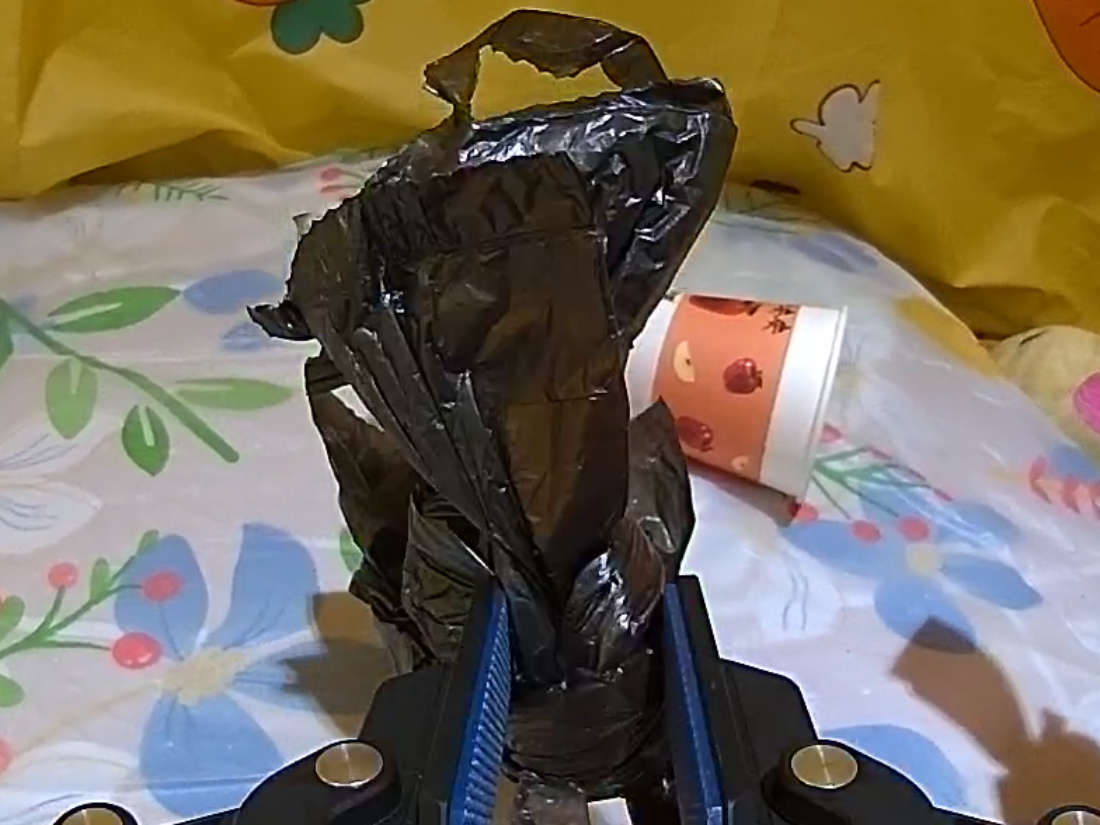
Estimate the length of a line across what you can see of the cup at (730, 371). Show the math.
Physical size ~ 5.9 cm
Opposite edges: (708, 464), (748, 299)
Size in pixels = sqrt((748 - 708)**2 + (464 - 299)**2) = 170 px
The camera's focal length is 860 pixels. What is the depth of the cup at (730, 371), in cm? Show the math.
Distance = focal length * physical size / size in pixels = 860 * 5.9 / 170 = 29.8 cm
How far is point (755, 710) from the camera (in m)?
0.086
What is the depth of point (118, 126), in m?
0.362
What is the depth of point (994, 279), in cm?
57.9
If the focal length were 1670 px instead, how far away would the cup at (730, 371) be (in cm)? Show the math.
Distance = focal length * physical size / size in pixels = 1670 * 5.9 / 170 = 58.0 cm
